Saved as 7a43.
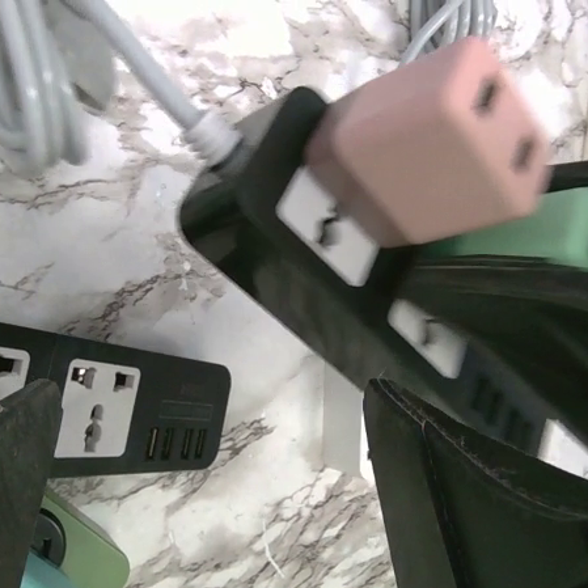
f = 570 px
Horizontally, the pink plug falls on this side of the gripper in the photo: right
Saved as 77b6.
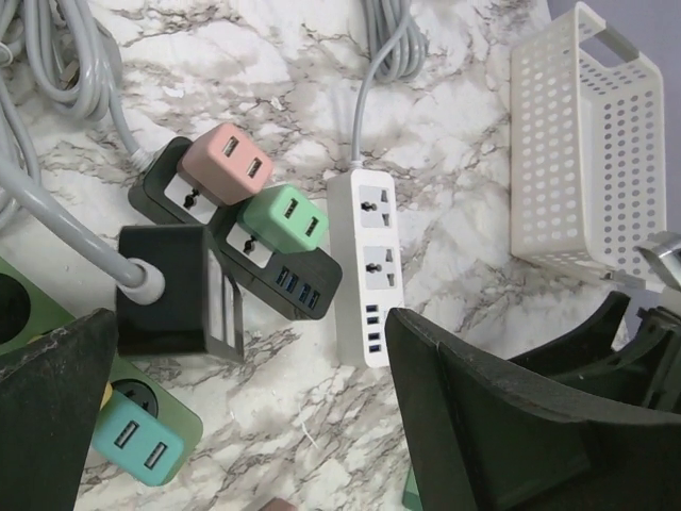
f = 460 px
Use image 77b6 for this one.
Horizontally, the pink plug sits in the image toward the left.
